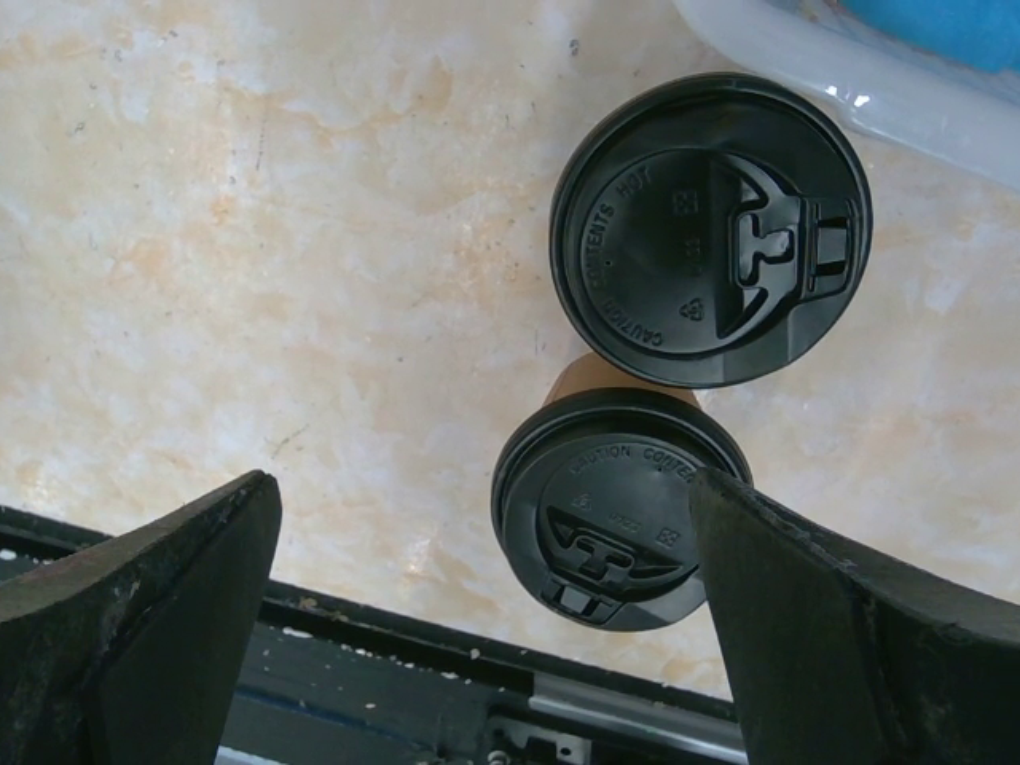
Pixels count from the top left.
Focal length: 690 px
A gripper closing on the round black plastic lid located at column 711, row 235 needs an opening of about 3.3 inches.
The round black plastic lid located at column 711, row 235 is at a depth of 7.4 inches.
